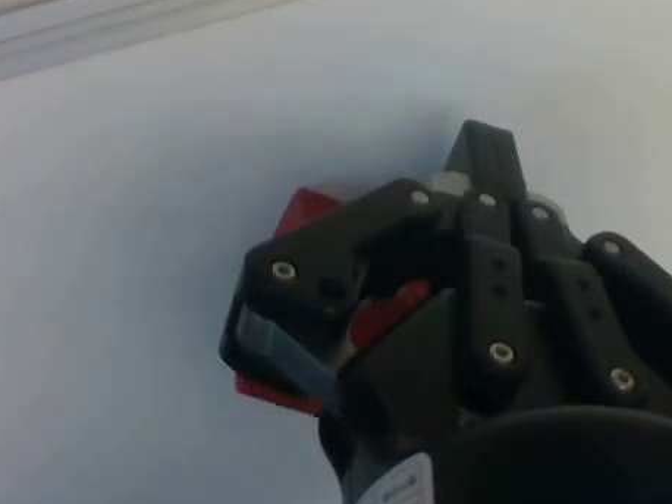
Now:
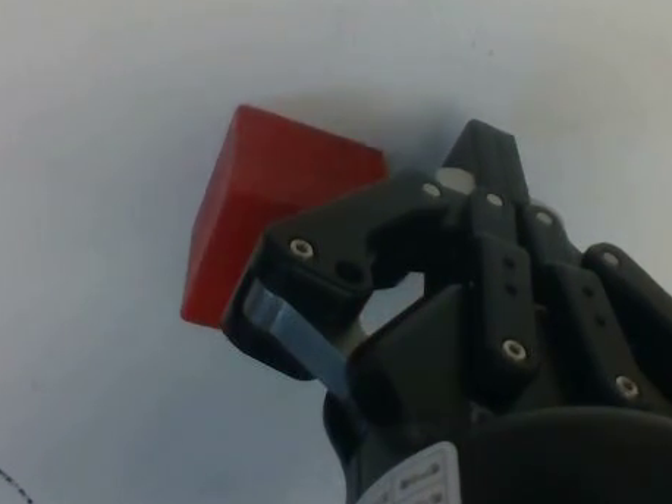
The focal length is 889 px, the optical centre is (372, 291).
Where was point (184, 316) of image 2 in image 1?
[240, 387]
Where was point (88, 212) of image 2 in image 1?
[140, 286]
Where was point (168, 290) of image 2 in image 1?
[205, 365]
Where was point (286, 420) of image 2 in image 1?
[304, 501]
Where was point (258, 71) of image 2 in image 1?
[318, 160]
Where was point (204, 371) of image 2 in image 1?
[230, 447]
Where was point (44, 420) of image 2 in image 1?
[64, 495]
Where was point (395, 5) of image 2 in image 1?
[450, 106]
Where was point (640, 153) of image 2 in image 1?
[662, 251]
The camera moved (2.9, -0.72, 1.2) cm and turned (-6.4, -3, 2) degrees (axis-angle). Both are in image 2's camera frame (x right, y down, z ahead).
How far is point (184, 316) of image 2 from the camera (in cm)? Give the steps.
In image 1: (240, 387)
Lens distortion: small
Corrected for the turn = (240, 387) rotated by (6.4, 3, -2) degrees = (290, 291)
Shift in x = 290 − 184 = 106 px
Pixels from centre = 290 − 372 = -82 px
Depth = (focal length × move right − pixels from centre × move ahead) / shift = (889 × 2.9 − (-82) × 1.2) / 106 = (2578.1 − (-98.4)) / 106 = 2676.5 / 106 = 25.2 cm
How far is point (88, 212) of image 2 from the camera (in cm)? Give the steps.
In image 1: (140, 286)
Lens distortion: small
Corrected for the turn = (140, 286) rotated by (6.4, 3, -2) degrees = (186, 194)
Shift in x = 186 − 88 = 98 px
Pixels from centre = 186 − 372 = -186 px
Depth = (focal length × move right − pixels from centre × move ahead) / shift = (889 × 2.9 − (-186) × 1.2) / 98 = (2578.1 − (-223.2)) / 98 = 2801.3 / 98 = 28.6 cm
